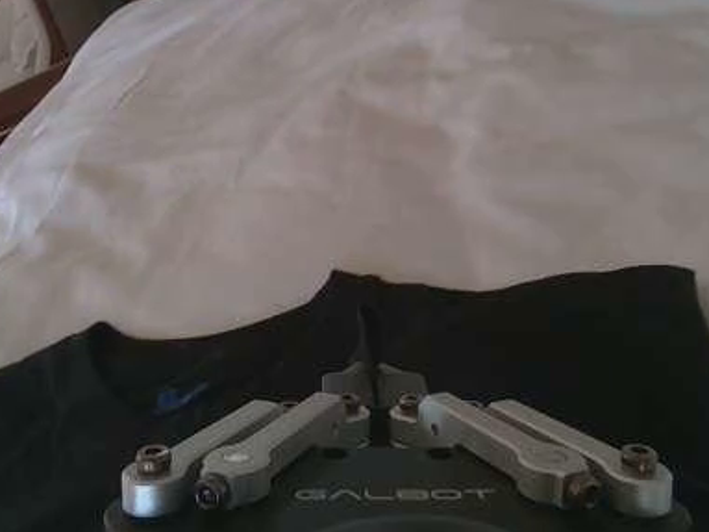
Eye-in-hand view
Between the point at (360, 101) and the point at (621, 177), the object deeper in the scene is the point at (360, 101).
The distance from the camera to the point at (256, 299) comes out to 42.9 centimetres.
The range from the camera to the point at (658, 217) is 35.7 centimetres.
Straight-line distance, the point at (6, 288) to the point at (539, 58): 43.8 centimetres.
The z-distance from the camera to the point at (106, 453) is 37.1 centimetres.
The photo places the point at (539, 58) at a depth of 51.2 centimetres.
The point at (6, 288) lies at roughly 55.7 centimetres from the camera.
